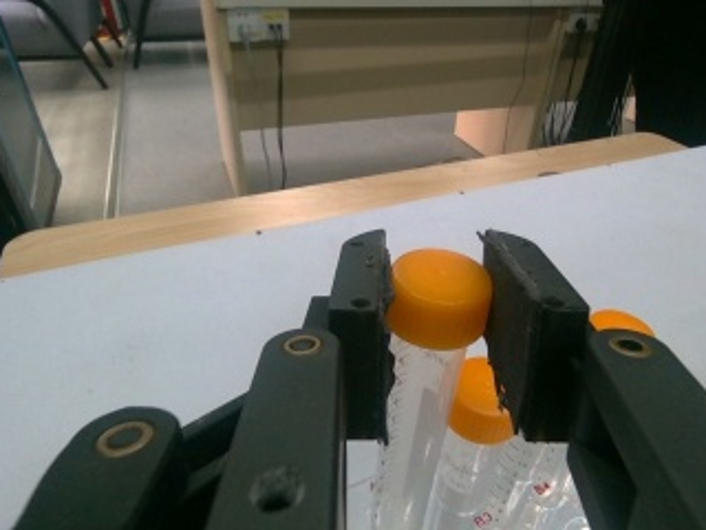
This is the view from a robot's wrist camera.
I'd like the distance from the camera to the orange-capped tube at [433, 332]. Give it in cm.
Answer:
That's 9.2 centimeters.
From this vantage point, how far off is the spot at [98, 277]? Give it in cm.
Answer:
Depth: 35.5 centimeters.
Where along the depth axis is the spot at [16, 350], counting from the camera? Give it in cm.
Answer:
Maybe 29.7 centimeters.
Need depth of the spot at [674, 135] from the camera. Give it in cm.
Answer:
I'd say 130.2 centimeters.
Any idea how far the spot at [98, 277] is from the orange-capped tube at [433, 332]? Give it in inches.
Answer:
~12.9 inches
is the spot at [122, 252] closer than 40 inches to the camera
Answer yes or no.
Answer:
Yes
